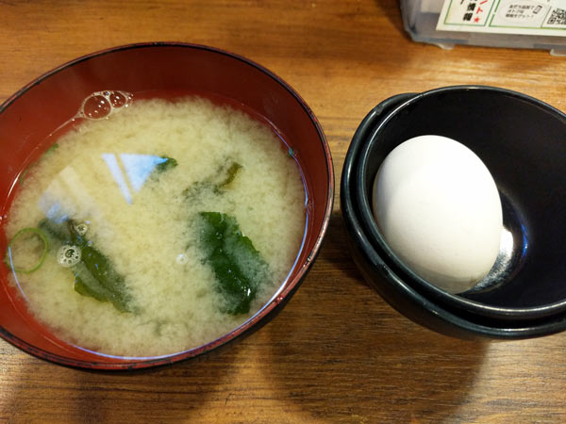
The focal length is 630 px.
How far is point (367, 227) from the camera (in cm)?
19.8
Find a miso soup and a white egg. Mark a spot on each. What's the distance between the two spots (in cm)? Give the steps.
Miso soup: at (156, 227), depth ≈ 22.8 cm
White egg: at (439, 211), depth ≈ 20.6 cm
Offset in the image plane ≈ 9.7 cm
Depth offset = 22.8 - 20.6 = 2.2 cm
Total distance = sqrt(offset in the image plane^2 + depth offset^2) = sqrt(9.7^2 + 2.2^2) = 9.9 cm
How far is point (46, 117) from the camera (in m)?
0.239
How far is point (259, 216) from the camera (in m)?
0.230
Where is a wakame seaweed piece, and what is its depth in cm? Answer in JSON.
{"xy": [231, 261], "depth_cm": 22.1}
